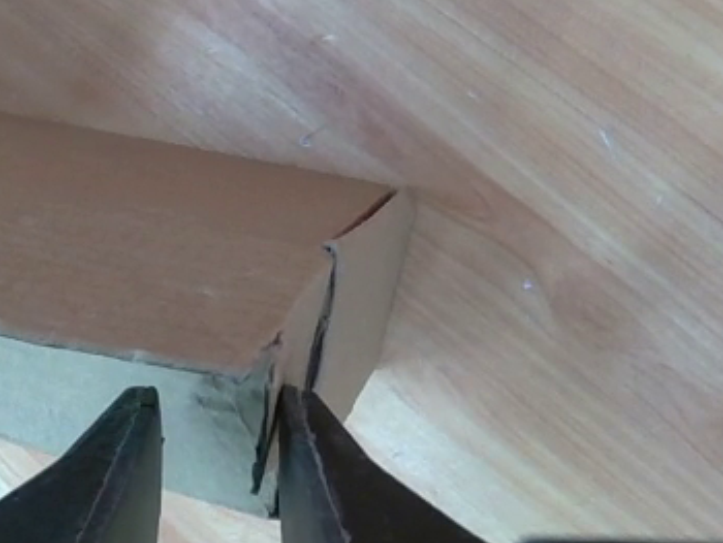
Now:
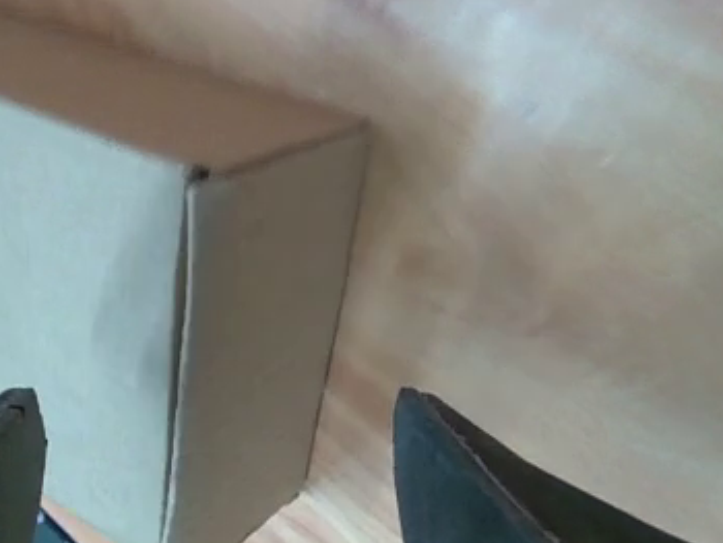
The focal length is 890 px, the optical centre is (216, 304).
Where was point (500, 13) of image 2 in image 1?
[387, 397]
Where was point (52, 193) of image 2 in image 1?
hidden
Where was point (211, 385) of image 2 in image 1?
moved
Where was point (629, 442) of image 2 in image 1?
out of view
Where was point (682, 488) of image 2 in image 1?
out of view
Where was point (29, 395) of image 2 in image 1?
on the gripper
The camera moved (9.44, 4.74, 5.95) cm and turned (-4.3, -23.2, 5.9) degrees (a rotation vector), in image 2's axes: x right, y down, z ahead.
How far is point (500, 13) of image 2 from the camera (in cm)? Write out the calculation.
Match in image 1: (387, 397)
Lens distortion: small
With the camera's turn undone = (387, 397) rotated by (4.3, 23.2, -5.9) degrees = (823, 298)
Shift in x = 823 − 500 = 323 px
Pixels from centre = 823 − 216 = 607 px
Depth = (focal length × move right − pixels from centre × move ahead) ÷ shift = (890 × 9.44 − 607 × 5.95) ÷ 323 = (8401.6 − 3611.65) ÷ 323 = 4789.95 ÷ 323 = 14.8 cm
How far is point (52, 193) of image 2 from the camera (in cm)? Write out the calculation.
Match in image 1: hidden, so can't triangulate
Estimated depth ≈ 15.9 cm
